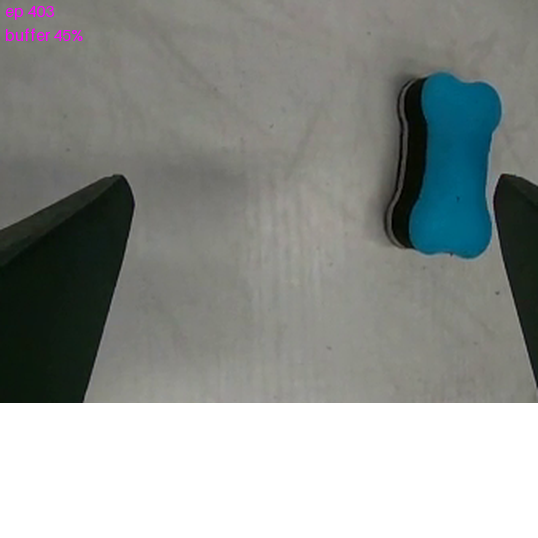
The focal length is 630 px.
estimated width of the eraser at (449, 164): 3.6 cm.
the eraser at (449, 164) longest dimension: 7.0 cm.
